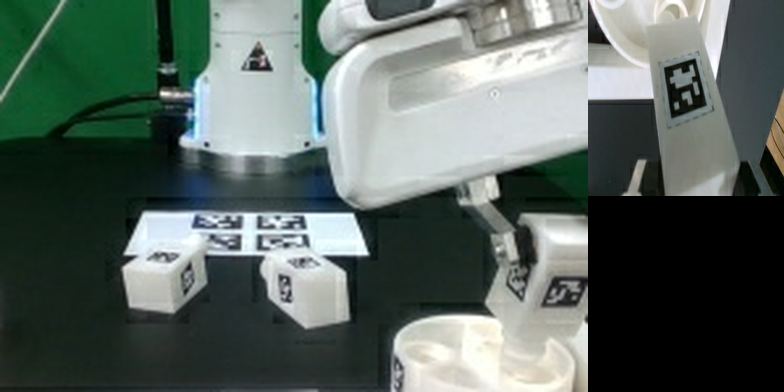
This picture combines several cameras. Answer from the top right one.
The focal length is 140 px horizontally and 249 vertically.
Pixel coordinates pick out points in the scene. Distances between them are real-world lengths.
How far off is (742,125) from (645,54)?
0.589 ft

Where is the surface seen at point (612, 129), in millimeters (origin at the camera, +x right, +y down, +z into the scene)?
(-99, 25, 184)

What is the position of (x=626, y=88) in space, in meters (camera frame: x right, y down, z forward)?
(-0.061, -0.004, 0.139)

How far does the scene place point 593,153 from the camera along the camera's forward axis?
0.189m

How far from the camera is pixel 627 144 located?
0.647 ft

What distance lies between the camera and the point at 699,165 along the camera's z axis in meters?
0.069

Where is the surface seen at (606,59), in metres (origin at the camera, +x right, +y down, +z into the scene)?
(-0.080, -0.021, 0.138)

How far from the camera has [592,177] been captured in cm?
20.0

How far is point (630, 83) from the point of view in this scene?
5.46 inches

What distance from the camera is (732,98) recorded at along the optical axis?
0.717 ft

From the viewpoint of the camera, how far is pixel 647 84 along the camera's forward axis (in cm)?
14.3

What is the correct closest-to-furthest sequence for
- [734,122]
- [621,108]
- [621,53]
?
[621,53]
[621,108]
[734,122]

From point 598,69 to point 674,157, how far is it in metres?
0.101

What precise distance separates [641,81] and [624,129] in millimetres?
70

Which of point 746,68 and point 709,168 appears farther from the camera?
point 746,68

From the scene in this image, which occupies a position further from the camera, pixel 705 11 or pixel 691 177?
pixel 705 11

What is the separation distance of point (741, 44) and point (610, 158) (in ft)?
0.675

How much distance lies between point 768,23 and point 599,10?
0.202 meters

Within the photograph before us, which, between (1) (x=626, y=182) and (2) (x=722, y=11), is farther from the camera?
(1) (x=626, y=182)

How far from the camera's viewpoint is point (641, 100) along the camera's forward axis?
18.1cm

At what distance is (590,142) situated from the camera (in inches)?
7.17

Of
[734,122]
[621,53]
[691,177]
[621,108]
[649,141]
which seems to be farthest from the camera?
[734,122]
